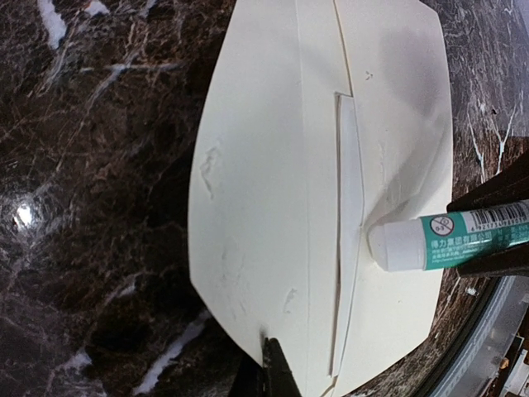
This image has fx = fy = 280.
the green glue stick at (436,241) ahead of fingertips along the tool axis: 0.7 inches
Up/down (gripper camera) from the tool axis to the green glue stick at (436,241): up
lateral move to align with the green glue stick at (436,241): 2.6 inches right
